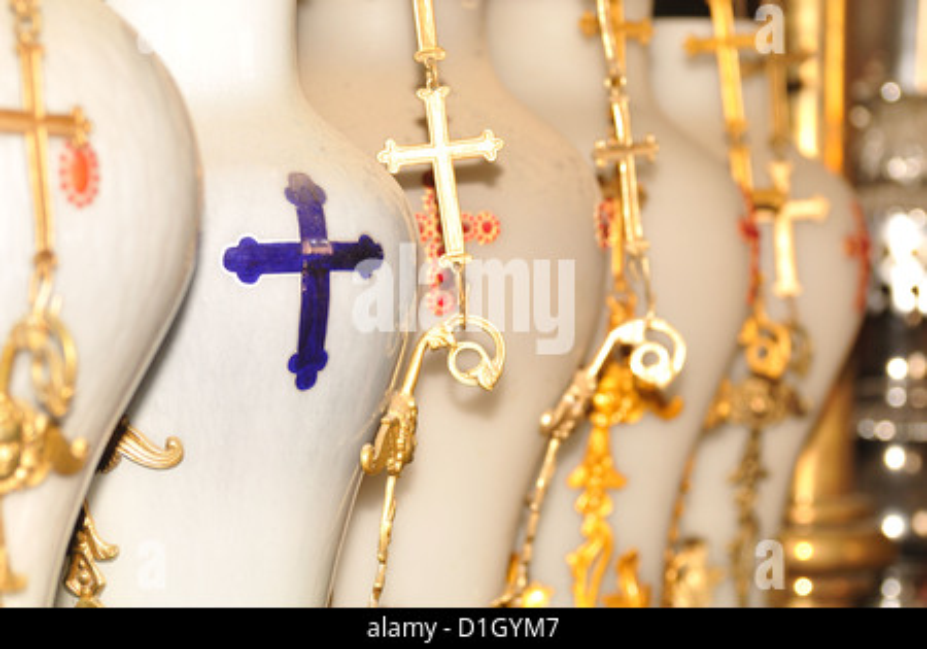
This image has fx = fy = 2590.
The object referred to as the gold cross at (785, 223) is roughly 0.1 m long.
The z-distance from the camera to the blue painted cross at (310, 268) is 1.3 m.
The maximum extent of the blue painted cross at (310, 268) is roughly 0.1 m.
